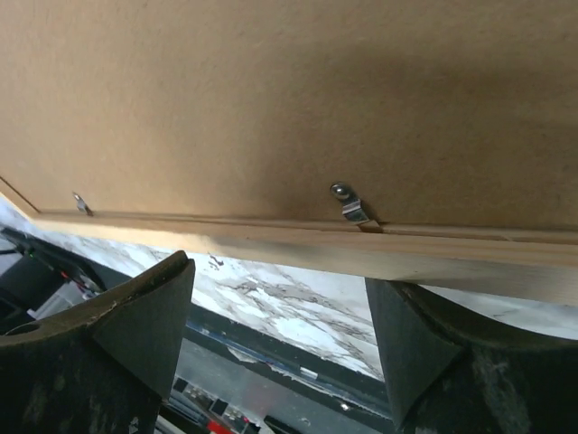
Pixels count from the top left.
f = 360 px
1. camera distance: pixel (141,267) less than pixel (490,193)?
no
2. How far is pixel (413,246) from me, looking through this camera? Report lengths in mm.
roughly 103 mm
3. What is the distance between the camera and pixel (154,416)? Report lengths in mm.
roughly 111 mm
4. Need the farther of pixel (40,138) and pixel (207,45) from the camera.
pixel (40,138)
